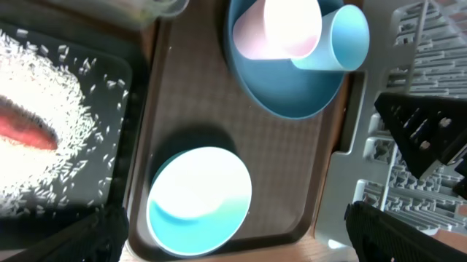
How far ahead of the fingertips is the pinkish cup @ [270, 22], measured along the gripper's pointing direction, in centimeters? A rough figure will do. Around 18 centimeters
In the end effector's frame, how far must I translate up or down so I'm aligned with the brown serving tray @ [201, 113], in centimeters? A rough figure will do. Down: 4 centimeters
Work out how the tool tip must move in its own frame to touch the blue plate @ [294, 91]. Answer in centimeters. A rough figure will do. Right: 9 centimeters, down: 3 centimeters, forward: 27 centimeters
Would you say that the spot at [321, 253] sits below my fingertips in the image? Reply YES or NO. YES
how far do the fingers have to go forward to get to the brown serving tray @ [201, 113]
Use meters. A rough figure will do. Around 0.20 meters
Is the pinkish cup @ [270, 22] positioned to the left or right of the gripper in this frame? Right
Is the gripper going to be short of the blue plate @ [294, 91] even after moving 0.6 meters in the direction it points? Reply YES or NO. NO
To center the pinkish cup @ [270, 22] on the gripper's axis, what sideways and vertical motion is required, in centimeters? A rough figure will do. Right: 3 centimeters, up: 7 centimeters
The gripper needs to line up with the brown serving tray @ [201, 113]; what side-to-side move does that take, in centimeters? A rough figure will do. Left: 4 centimeters
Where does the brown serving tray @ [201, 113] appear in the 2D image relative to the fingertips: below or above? Above
